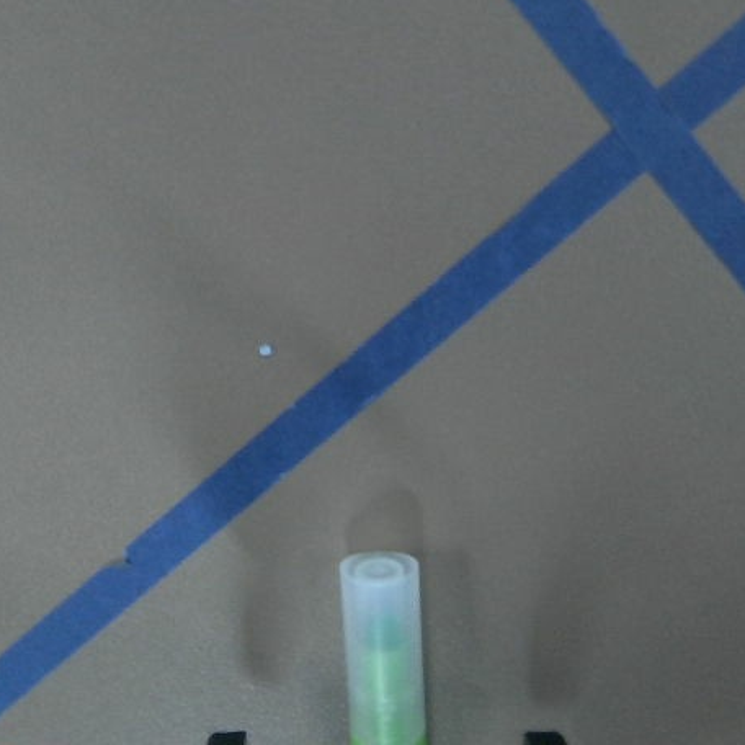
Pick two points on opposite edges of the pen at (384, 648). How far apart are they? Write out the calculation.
Real span ≈ 1.5 cm
Edges: (345, 650), (422, 647)
Apparent span = √((422 − 345)² + (650 − 647)²) = 77 px
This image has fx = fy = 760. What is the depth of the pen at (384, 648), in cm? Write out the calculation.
Distance from the camera = focal length × real span ÷ apparent span = 760 × 1.5 ÷ 77 = 14.8 cm
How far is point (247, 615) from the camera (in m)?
0.160
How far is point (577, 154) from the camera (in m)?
0.141
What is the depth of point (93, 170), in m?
0.145
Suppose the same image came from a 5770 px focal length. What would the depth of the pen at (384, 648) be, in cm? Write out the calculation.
Distance from the camera = focal length × real span ÷ apparent span = 5770 × 1.5 ÷ 77 = 112.4 cm
